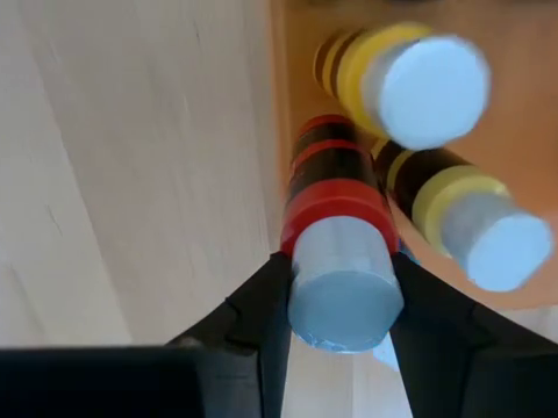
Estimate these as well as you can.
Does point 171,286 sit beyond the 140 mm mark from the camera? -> Yes
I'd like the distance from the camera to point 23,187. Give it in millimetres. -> About 198 mm
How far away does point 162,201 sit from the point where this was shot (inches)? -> About 8.1 in
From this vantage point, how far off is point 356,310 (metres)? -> About 0.086 m
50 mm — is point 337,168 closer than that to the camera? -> No
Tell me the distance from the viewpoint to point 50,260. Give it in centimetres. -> About 21.6 cm
